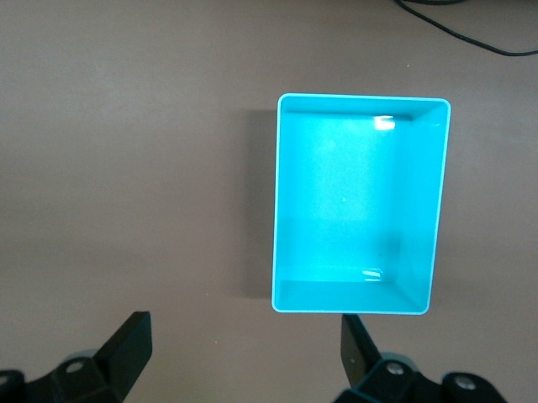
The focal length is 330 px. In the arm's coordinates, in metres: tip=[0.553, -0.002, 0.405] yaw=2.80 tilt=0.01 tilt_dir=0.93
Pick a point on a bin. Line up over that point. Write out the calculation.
Bin: at (358, 206)
Going straight down, the gripper lands at: (262, 208)
Offset right in the picture: about 0.163 m
Offset up in the picture: about 0.001 m
Picture right, in the arm's axes = (cos(yaw), sin(yaw)) = (cos(2.80), sin(2.80)) = (-0.942, 0.335)
Picture up, in the arm's axes = (-sin(yaw), cos(yaw)) = (-0.335, -0.942)
Move = offset right * picture right + offset up * picture up = 0.163 * (-0.942, 0.335) + 0.001 * (-0.335, -0.942) = (-0.154, 0.054) m
Goal = tip + move = (0.553, -0.002) + (-0.154, 0.054) = (0.399, 0.052) m
Distance to move = sqrt((-0.154)^2 + 0.054^2) = 0.163 m
Already lined up (within 0.02 m)? 0.163 >= 0.02, so no
